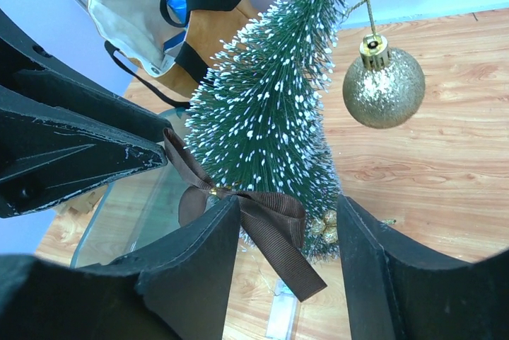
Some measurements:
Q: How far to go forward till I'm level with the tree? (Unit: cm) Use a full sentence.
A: The axial distance from the jaws to the tree is 1.5 cm.
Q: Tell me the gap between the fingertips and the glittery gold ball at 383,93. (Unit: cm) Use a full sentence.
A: The distance from the fingertips to the glittery gold ball at 383,93 is 7.1 cm.
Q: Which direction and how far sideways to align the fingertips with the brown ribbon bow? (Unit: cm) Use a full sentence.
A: Centering the tool tip on the brown ribbon bow calls for a sideways translation of 0.1 cm to the left.
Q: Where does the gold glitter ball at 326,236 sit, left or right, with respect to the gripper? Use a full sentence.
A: The gold glitter ball at 326,236 is positioned to the gripper's right.
